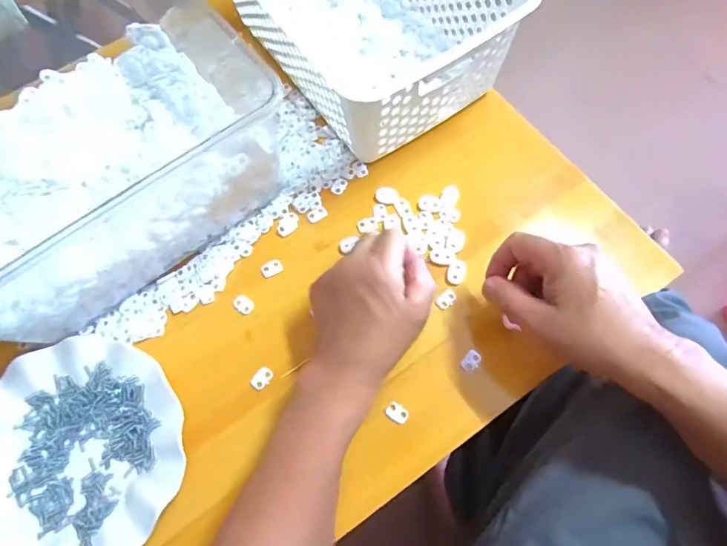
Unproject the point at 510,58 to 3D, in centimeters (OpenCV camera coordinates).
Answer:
(42.4, -61.7, 129.7)

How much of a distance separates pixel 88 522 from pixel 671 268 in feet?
1.76

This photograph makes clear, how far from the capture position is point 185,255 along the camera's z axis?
43.1cm

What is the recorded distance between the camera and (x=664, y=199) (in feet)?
3.54

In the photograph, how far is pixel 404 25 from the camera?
0.51 metres

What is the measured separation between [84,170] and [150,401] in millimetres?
224

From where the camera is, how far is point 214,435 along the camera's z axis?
0.37 meters

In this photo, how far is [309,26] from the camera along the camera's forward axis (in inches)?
20.91

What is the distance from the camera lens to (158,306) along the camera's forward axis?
414 mm

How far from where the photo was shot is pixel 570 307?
29.8 centimetres

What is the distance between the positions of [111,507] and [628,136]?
121.5 centimetres

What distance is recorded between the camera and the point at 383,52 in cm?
50.0

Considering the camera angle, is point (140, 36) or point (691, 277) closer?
point (140, 36)

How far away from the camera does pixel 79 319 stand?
40.1 centimetres

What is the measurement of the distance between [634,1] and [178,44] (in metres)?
1.34

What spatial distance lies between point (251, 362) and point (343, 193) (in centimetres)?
18.6

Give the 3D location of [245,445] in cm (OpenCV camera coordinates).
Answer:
(-9.8, 14.4, 37.4)

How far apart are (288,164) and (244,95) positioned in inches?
3.17

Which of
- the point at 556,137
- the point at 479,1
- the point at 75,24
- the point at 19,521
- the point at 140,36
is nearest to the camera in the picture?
the point at 19,521

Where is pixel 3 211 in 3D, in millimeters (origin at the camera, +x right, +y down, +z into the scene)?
(-321, -55, 400)

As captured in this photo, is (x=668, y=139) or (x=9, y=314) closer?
(x=9, y=314)

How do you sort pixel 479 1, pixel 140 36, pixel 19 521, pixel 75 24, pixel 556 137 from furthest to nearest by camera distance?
1. pixel 556 137
2. pixel 75 24
3. pixel 140 36
4. pixel 479 1
5. pixel 19 521

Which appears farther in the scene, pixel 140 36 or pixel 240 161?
pixel 140 36
